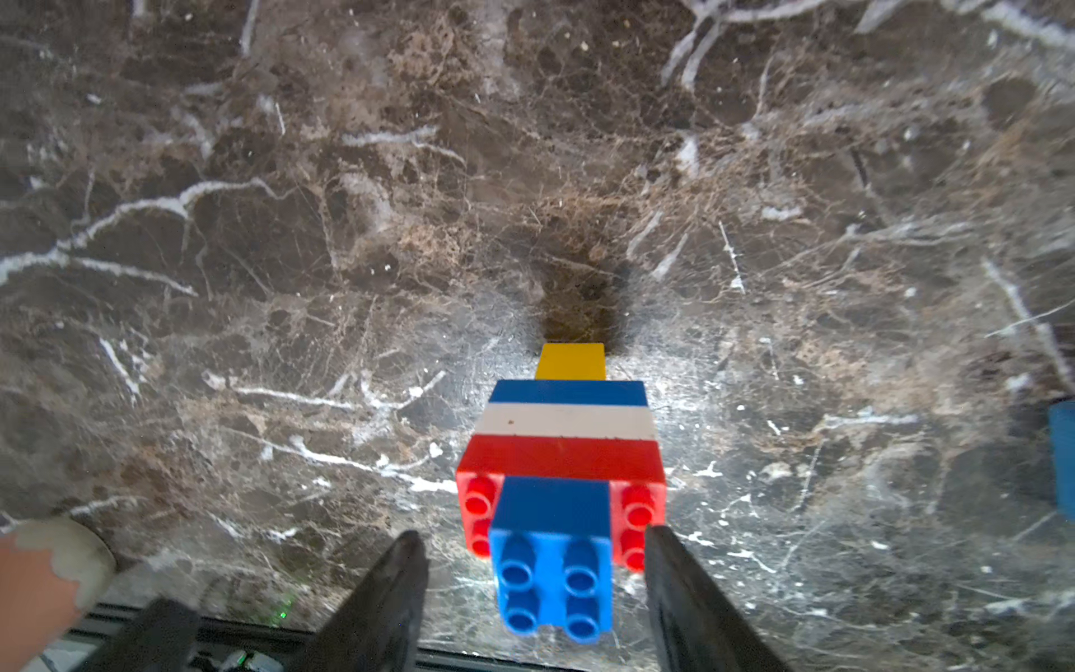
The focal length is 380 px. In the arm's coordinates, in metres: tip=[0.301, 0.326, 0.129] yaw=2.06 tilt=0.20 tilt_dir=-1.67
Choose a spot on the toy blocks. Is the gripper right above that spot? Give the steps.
Toy blocks: pixel (566, 442)
Where the gripper would land: (538, 544)
Offset right in the image ≈ 0.004 m
Offset up in the image ≈ 0.005 m
Image right, in the arm's axes = (cos(yaw), sin(yaw)) = (cos(2.06), sin(2.06)) = (-0.470, 0.883)
Image up, in the arm's axes = (-sin(yaw), cos(yaw)) = (-0.883, -0.470)
Move = offset right × image right + offset up × image up = 0.004 × (-0.470, 0.883) + 0.005 × (-0.883, -0.470) = (-0.006, 0.001) m
Goal = tip + move = (0.301, 0.326) + (-0.006, 0.001) = (0.295, 0.327) m
Distance to move = √((-0.006)² + 0.001²) = 0.006 m
Lined up (within 0.02 m)? 0.006 < 0.02, so yes
